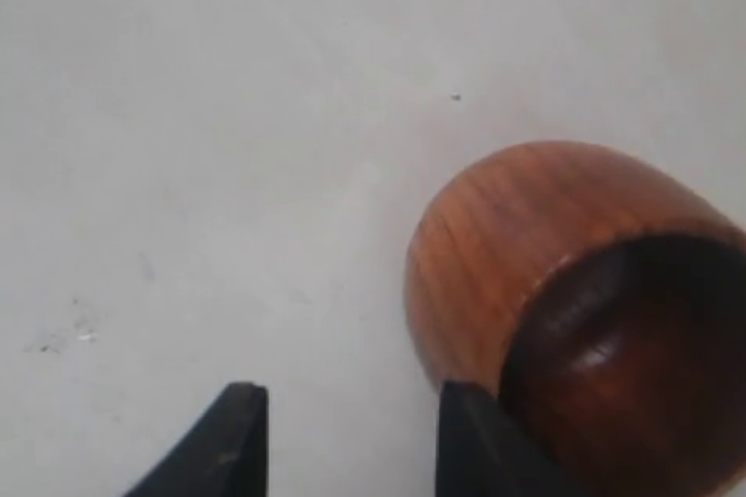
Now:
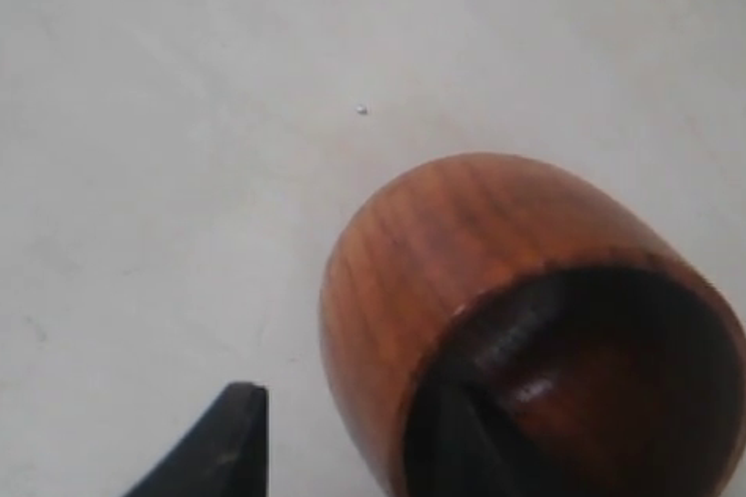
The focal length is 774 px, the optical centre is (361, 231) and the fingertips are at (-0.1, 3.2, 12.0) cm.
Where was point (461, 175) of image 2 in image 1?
[554, 154]
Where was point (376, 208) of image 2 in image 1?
[472, 179]
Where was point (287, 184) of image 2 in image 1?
[380, 157]
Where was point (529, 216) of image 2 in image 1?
[624, 188]
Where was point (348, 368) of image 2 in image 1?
[445, 314]
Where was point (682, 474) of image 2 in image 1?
[729, 437]
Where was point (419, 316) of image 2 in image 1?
[526, 267]
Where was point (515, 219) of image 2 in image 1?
[612, 189]
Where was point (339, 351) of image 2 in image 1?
[435, 300]
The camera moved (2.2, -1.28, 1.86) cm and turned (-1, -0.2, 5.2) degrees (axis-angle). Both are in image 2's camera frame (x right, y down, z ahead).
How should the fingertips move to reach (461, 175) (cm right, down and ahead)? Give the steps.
Match in image 1: (554, 154)
Lens distortion: small
Corrected for the turn = (554, 154) rotated by (1, 0.2, -5.2) degrees = (549, 123)
Parallax in x = 549 − 461 = 88 px
Pixels from centre = 549 − 361 = 188 px
Depth = (focal length × move right − pixels from centre × move ahead) / parallax = (774 × 2.2 − 188 × 1.86) / 88 = (1702.8 − 349.68) / 88 = 1353.12 / 88 = 15.4 cm
Right of the camera = (x − centre x) × depth / focal length = (461 − 361) × 15.4 / 774 = 2.0 cm
Down from the camera = (y − centre y) × depth / focal length = (175 − 231) × 15.4 / 774 = -1.1 cm
Offset = (right, down, depth) − fingertips = (2.0, -1.1, 15.4) − (-0.1, 3.2, 12.0) = (2.1, -4.3, 3.4) cm
Between the fingers? no
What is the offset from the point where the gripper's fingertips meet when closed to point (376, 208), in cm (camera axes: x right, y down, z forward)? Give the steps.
Match in image 1: (472, 179)
Lens distortion: small
Corrected for the turn = (472, 179) rotated by (1, 0.2, -5.2) degrees = (469, 155)
Parallax in x = 469 − 376 = 93 px
Pixels from centre = 469 − 361 = 108 px
Depth = (focal length × move right − pixels from centre × move ahead) / parallax = (774 × 2.2 − 108 × 1.86) / 93 = (1702.8 − 200.88) / 93 = 1501.92 / 93 = 16.1 cm
Right of the camera = (x − centre x) × depth / focal length = (376 − 361) × 16.1 / 774 = 0.3 cm
Down from the camera = (y − centre y) × depth / focal length = (208 − 231) × 16.1 / 774 = -0.5 cm
Offset = (right, down, depth) − fingertips = (0.3, -0.5, 16.1) − (-0.1, 3.2, 12.0) = (0.4, -3.7, 4.1) cm
Between the fingers? no
